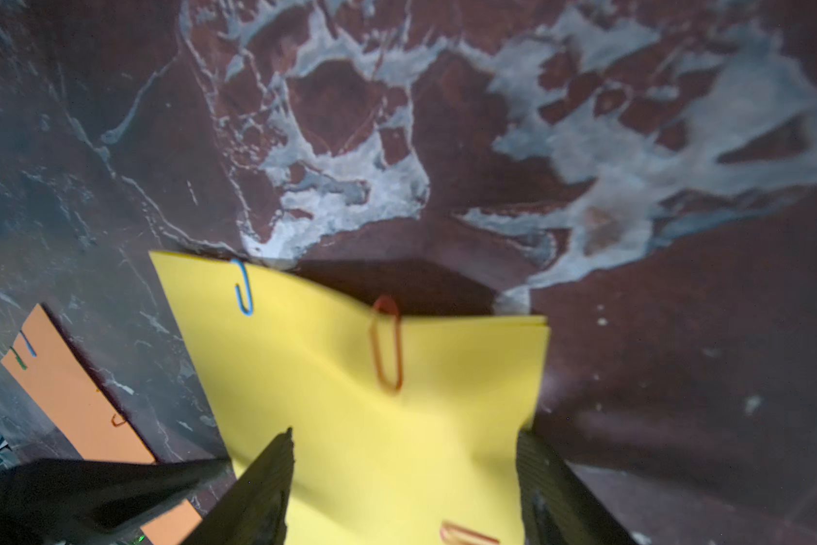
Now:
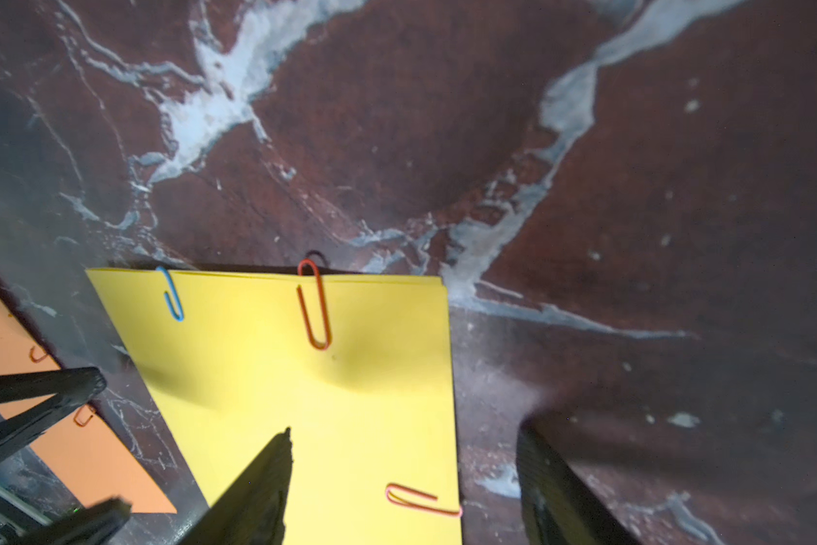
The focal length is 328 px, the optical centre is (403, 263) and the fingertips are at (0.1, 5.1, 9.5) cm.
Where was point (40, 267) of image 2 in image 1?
[122, 358]
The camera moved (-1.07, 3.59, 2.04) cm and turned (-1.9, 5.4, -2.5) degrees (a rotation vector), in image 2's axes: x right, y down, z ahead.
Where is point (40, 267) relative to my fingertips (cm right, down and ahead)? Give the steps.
Same point in image 1: (122, 358)
Lens distortion: small, but non-square pixels can throw off triangulation
Estimated depth ≈ 15.4 cm
Right of the camera = (x - centre x) · depth / focal length = (40 - 403) · 15.4 / 328 = -17.0 cm
Down from the camera = (y - centre y) · depth / focal length = (267 - 263) · 15.4 / 328 = 0.2 cm
Offset = (right, down, depth) - fingertips = (-17.0, 0.2, 15.4) - (0.1, 5.1, 9.5) = (-17.1, -4.9, 5.9) cm
Would closing now pinch that exact spot? no
